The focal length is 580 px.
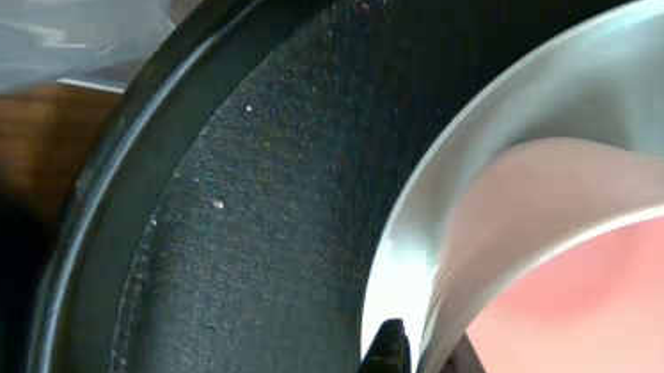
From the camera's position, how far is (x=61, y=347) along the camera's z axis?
172mm

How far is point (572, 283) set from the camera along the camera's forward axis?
14.3 cm

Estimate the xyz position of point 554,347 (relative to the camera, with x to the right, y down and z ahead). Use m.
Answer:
(0.056, 0.041, 0.142)

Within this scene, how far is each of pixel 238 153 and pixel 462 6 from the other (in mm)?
73

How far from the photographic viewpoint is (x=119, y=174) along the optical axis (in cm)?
15.9

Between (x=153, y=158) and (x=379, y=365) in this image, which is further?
(x=153, y=158)

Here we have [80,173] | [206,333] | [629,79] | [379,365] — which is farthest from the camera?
[206,333]

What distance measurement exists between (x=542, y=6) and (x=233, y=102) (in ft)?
0.283

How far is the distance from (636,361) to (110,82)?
0.157 m

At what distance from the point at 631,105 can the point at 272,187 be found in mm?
100

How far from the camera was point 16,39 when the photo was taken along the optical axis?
0.554 ft

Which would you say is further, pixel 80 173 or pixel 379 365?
pixel 80 173

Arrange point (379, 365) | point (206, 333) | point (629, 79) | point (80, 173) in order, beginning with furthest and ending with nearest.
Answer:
1. point (206, 333)
2. point (80, 173)
3. point (629, 79)
4. point (379, 365)

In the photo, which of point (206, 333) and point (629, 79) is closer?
point (629, 79)

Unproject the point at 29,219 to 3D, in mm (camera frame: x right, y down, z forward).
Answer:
(-86, 9, 183)

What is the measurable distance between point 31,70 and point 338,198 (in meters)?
0.092

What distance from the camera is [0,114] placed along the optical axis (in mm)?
179

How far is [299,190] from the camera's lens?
16.6 cm

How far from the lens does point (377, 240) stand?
166mm

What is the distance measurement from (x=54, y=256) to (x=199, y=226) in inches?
1.41

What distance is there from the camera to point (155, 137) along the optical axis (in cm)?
15.9

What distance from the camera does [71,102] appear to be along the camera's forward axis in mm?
174

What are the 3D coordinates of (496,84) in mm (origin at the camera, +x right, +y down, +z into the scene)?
(42, -26, 141)
